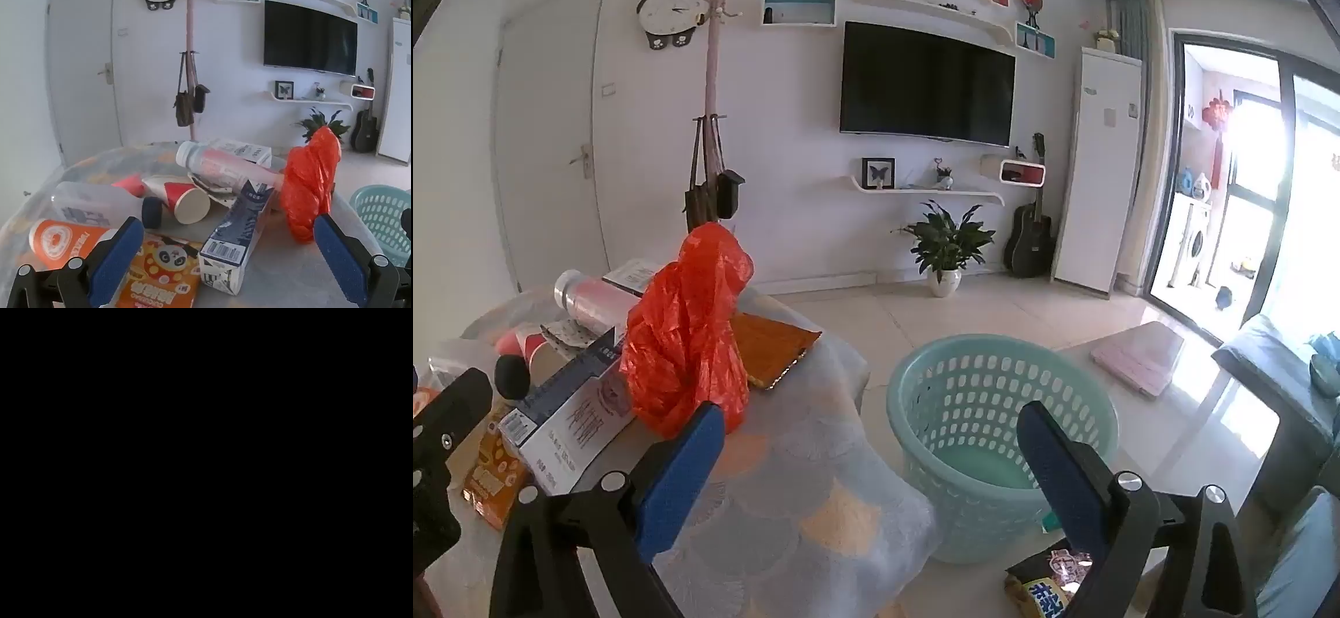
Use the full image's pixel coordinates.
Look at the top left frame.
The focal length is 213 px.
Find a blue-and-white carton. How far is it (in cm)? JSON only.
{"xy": [237, 234], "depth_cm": 18.9}
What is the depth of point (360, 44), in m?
1.77
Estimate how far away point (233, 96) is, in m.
1.84
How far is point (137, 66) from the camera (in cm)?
158.5
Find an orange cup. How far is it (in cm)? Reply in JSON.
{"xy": [61, 240], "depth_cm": 15.2}
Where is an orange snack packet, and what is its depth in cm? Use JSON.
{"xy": [161, 278], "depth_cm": 18.2}
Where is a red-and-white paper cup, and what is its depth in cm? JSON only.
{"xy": [185, 203], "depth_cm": 25.0}
